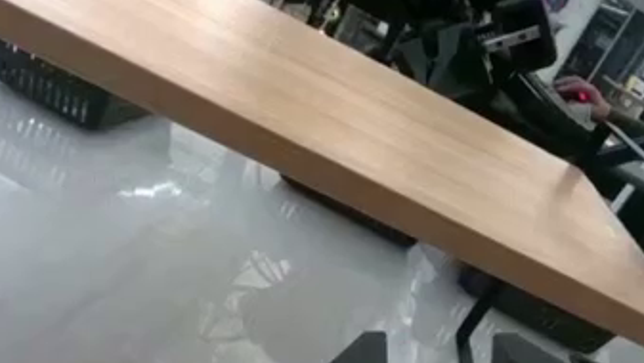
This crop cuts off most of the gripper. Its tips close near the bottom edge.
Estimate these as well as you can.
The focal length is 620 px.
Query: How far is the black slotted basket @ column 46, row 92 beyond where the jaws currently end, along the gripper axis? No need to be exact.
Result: 36 centimetres
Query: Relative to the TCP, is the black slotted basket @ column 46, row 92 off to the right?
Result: Nope
